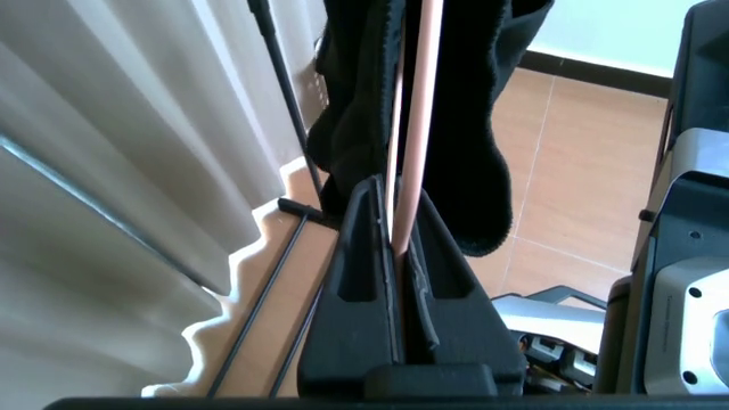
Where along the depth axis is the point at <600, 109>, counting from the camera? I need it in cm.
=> Roughly 140.4 cm.
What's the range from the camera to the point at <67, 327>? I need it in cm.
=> About 67.1 cm.
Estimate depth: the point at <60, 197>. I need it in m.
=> It's roughly 0.588 m from the lens.
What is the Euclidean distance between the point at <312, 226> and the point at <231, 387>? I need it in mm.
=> About 538 mm, straight-line.
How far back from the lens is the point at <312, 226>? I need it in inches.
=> I'd estimate 50.0 in.
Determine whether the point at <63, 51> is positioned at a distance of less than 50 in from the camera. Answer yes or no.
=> yes
